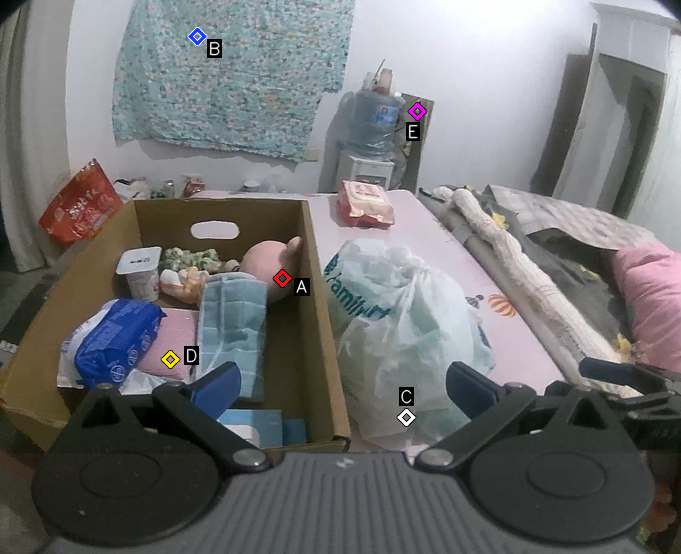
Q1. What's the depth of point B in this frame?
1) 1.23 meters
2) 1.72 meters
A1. 1

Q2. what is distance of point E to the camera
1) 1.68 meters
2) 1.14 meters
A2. 1

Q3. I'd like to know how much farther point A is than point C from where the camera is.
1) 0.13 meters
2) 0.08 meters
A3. 1

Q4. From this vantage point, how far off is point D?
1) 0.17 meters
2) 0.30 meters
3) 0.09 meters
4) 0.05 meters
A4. 2

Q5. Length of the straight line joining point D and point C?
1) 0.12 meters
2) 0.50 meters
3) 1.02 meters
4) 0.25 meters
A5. 4

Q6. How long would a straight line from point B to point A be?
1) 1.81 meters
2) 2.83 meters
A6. 1

